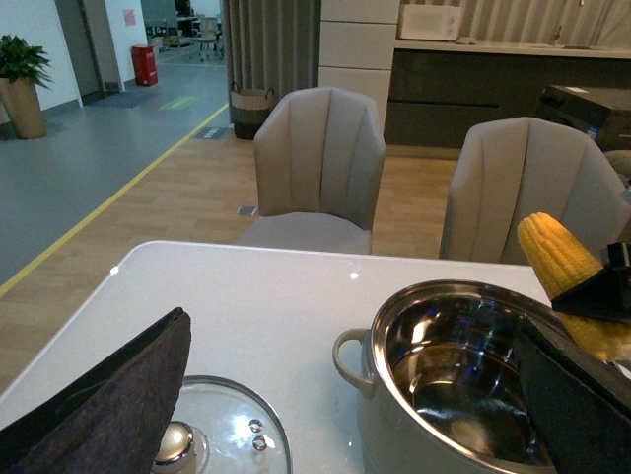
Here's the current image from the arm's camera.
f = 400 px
The open pot at (433,294) is how far from the camera in m? 0.469 m.
Can you tell how far the surface at (556,232) is from the camera in m? 0.342 m.
How far is the surface at (310,301) from me, looking through this camera in m? 0.678 m.
Find the distance between the corn at (562,261) and the camera. In m, please. 0.321 m.
Pick the nearer of the white bench at (256,296) and the surface at (481,328). The surface at (481,328).
Determine the distance from the corn at (562,261) to the open pot at (433,294). In m, please. 0.167 m.
For the surface at (569,171) and the surface at (231,439), how much farther from the camera is the first in m? 0.657 m.
So how far away from us is the surface at (218,254) in this picture in m? 0.790 m.
